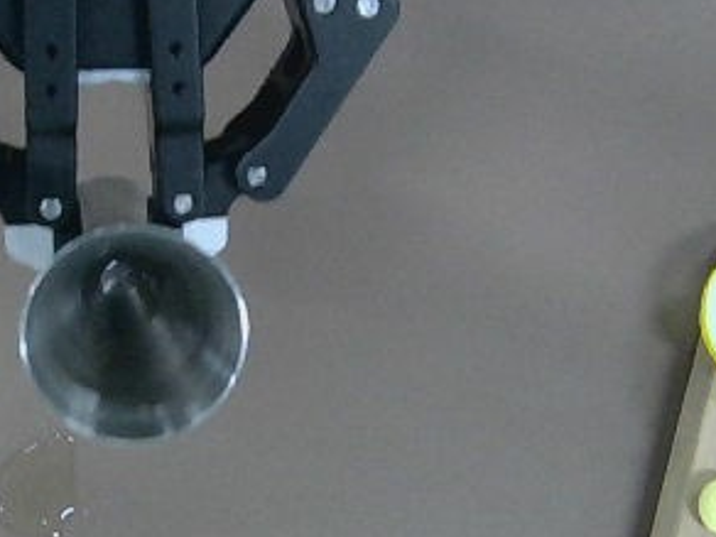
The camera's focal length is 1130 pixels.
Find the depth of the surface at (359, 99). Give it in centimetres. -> 46.7cm
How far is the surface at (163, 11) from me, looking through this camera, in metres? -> 0.251m
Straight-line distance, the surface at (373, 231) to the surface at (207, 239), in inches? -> 7.1in
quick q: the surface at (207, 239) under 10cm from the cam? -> no
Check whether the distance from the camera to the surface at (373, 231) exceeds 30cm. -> yes
